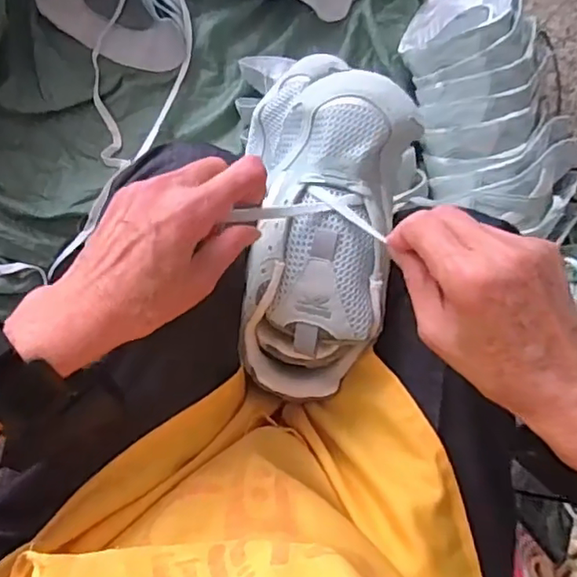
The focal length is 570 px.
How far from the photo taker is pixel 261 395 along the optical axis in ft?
1.525

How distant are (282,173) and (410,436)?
0.673 feet

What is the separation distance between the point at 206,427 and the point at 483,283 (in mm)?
207

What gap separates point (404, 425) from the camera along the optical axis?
0.405m

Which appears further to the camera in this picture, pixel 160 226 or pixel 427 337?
pixel 427 337

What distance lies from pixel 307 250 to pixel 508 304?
131mm

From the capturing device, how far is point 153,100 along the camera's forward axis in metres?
0.830

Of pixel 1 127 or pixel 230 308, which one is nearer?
pixel 230 308

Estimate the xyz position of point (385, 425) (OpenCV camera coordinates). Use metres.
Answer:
(0.064, 0.092, 0.415)

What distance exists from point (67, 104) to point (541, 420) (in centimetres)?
76.4

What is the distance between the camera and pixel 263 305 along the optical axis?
401 mm

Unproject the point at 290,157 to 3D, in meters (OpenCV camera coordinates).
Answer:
(0.000, -0.103, 0.436)

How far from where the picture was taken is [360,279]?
398mm

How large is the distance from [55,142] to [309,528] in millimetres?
696

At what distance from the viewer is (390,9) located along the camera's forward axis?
0.880 m

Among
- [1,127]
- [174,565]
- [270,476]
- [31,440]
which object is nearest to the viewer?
[174,565]

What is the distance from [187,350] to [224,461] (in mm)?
78

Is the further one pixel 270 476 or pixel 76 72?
pixel 76 72

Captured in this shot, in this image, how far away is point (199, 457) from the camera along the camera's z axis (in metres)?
0.388

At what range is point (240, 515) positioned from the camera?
1.160 ft

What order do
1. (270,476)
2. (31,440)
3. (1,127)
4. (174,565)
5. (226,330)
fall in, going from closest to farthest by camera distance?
(174,565) → (31,440) → (270,476) → (226,330) → (1,127)

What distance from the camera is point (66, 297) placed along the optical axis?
0.301m

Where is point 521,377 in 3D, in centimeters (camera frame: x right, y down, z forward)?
(12.0, 4.5, 32.3)
